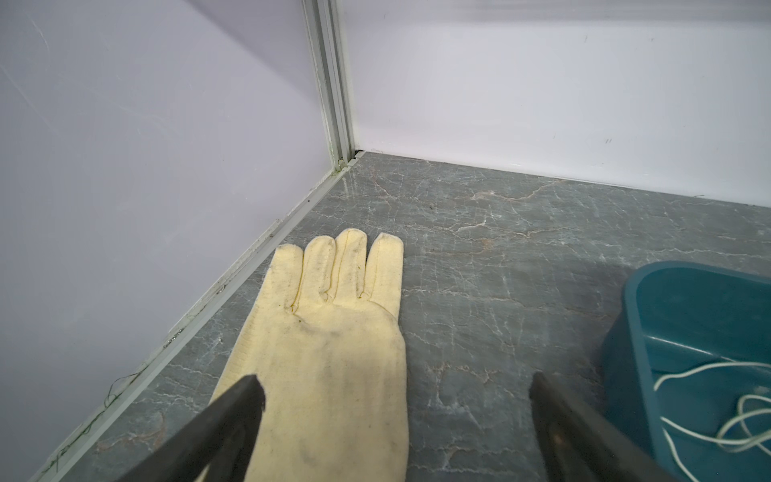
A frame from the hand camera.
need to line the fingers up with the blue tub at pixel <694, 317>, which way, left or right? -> Right
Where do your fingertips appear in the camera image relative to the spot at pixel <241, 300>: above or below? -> Below
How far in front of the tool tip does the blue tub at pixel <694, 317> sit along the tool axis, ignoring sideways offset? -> 3.1 in
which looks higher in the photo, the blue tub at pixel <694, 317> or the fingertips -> The blue tub at pixel <694, 317>
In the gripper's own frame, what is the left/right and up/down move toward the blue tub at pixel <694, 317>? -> Right by 8.2 in; down by 1.6 in
